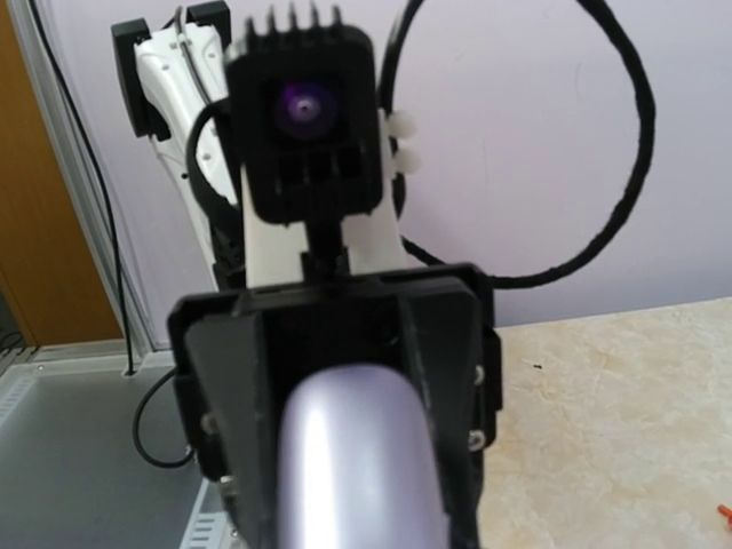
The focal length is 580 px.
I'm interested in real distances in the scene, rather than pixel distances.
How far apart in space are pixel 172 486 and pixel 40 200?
1.098 m

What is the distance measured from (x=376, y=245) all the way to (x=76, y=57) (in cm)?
61.7

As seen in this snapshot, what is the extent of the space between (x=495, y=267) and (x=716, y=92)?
0.351 m

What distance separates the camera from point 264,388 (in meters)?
0.132

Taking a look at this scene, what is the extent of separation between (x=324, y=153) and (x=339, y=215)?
0.017 m

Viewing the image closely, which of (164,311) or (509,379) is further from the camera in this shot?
(164,311)

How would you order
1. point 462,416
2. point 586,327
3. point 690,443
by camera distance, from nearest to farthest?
point 462,416 → point 690,443 → point 586,327

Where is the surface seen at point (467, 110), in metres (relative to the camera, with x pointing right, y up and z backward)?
(0.122, 0.189, -0.650)

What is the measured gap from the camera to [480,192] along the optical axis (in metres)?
0.697

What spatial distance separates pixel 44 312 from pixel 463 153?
1367mm

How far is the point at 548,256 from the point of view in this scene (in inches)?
28.88

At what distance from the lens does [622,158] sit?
665mm

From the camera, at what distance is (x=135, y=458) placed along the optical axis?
24.01 inches

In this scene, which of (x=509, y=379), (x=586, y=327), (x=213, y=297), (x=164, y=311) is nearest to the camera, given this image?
(x=213, y=297)

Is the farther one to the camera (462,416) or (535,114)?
(535,114)

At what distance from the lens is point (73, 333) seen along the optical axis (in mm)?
1576

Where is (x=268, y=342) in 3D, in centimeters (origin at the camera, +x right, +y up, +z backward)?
(-2.5, -1.8, -15.5)

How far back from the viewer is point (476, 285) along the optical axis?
18.0 centimetres

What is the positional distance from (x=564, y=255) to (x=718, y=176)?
8.88 inches

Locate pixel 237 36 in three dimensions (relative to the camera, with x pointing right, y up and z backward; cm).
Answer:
(-13.7, 26.7, -61.8)

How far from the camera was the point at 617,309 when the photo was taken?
765 millimetres

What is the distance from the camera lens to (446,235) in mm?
726

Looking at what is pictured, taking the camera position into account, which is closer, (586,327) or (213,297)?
(213,297)
